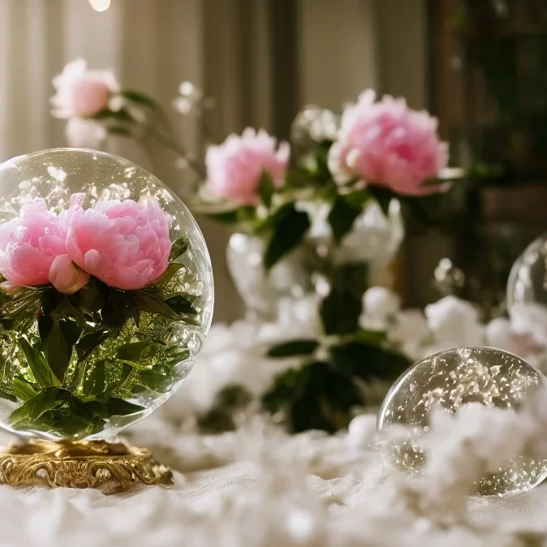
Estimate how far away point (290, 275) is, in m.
1.621
